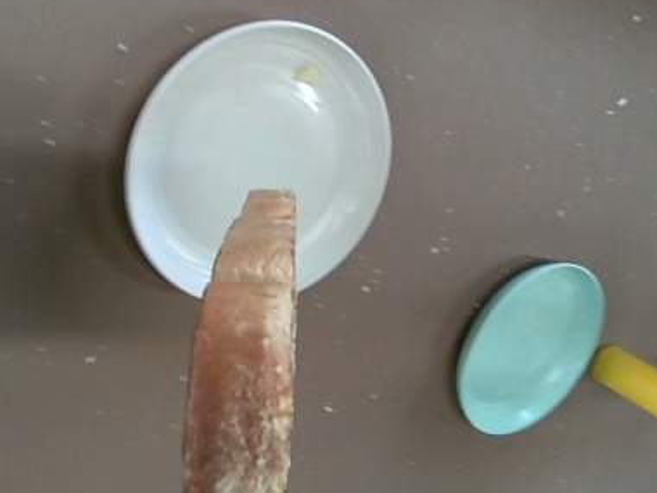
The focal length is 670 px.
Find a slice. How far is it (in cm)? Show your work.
Location: (239, 391)
Endpoints: (185, 411), (292, 418)
Size in the image = sqrt((292 - 185)**2 + (418 - 411)**2) = 107 px
Real size ~ 1.9 cm
Depth = focal length * real size / size in the image = 670 * 1.9 / 107 = 11.9 cm
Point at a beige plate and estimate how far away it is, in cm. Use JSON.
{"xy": [332, 97], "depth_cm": 48.2}
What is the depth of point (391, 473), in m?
0.690
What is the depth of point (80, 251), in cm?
43.8
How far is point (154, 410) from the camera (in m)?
0.515
